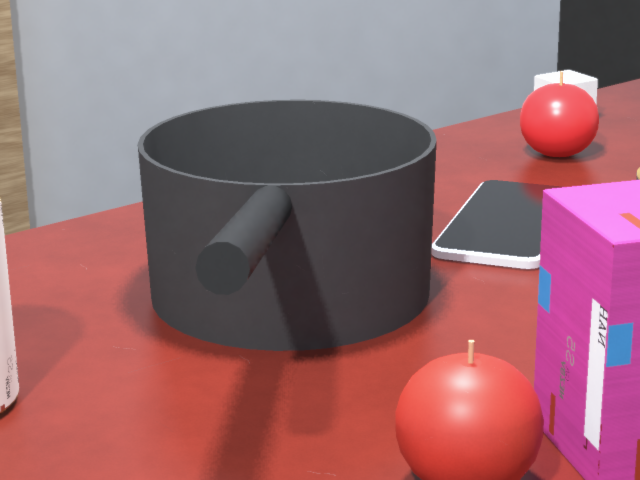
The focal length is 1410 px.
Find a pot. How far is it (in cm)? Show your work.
Location: (327, 238)
Edge pixels: (145, 225), (432, 225)
Apparent size = 432 - 145 = 287 px
Real size ≈ 16.1 cm
Distance from the camera = focal length · real size / apparent size = 1410 · 16.1 / 287 = 79.1 cm
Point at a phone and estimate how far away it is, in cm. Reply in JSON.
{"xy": [496, 227], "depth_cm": 91.1}
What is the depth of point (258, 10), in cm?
310.4
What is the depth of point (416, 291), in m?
0.792
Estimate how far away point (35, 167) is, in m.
3.096
